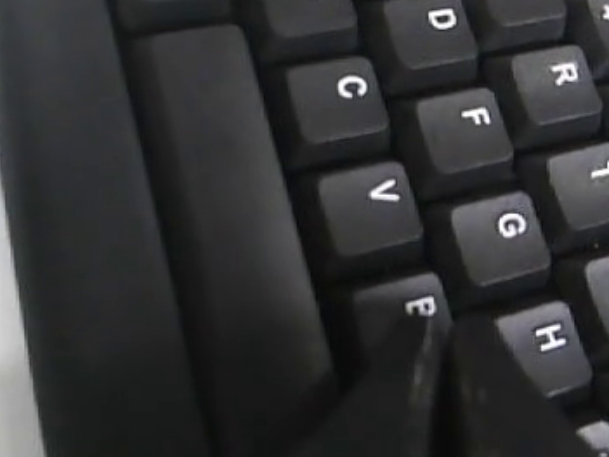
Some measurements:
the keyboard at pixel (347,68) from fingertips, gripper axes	1.5 centimeters to the left, 4.2 centimeters up, 3.8 centimeters forward
